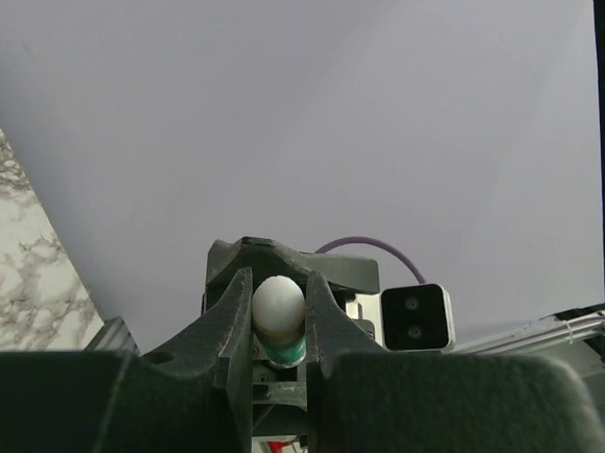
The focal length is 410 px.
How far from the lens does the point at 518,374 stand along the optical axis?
3.3cm

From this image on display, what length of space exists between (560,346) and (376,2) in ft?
2.400

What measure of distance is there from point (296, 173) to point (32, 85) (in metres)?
0.449

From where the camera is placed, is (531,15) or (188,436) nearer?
(188,436)

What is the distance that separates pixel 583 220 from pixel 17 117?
1.000 m

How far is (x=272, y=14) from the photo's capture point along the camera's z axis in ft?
2.067

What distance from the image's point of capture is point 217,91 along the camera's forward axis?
0.666m

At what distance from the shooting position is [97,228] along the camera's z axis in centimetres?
73.2

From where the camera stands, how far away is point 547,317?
820 mm

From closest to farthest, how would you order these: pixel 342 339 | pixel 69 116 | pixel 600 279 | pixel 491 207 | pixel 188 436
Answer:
1. pixel 188 436
2. pixel 342 339
3. pixel 69 116
4. pixel 491 207
5. pixel 600 279

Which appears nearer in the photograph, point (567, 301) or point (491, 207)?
point (491, 207)

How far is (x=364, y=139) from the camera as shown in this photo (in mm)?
695

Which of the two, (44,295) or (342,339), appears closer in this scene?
(342,339)

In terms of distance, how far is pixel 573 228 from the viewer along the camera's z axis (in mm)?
747

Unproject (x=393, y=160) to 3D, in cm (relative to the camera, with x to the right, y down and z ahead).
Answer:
(15.7, -11.4, 70.7)

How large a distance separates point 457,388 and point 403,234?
2.441 feet

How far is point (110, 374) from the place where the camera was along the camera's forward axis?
0.111 feet

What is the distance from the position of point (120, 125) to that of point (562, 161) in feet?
2.484

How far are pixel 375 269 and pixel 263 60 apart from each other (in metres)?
0.507

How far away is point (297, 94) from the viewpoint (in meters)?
0.670

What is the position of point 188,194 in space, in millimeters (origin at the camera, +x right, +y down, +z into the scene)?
(-200, -56, 721)

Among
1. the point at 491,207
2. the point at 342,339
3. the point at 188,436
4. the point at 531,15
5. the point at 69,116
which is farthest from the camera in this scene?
the point at 491,207

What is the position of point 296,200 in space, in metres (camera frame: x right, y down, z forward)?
(-0.011, -0.045, 0.730)
